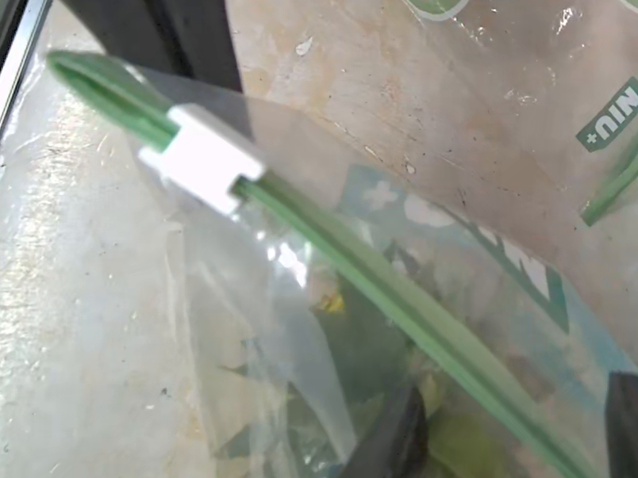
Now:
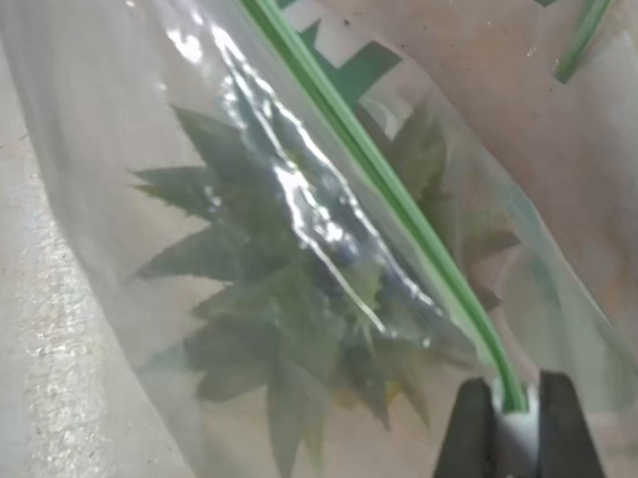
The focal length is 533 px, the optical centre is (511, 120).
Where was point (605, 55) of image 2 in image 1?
[632, 209]
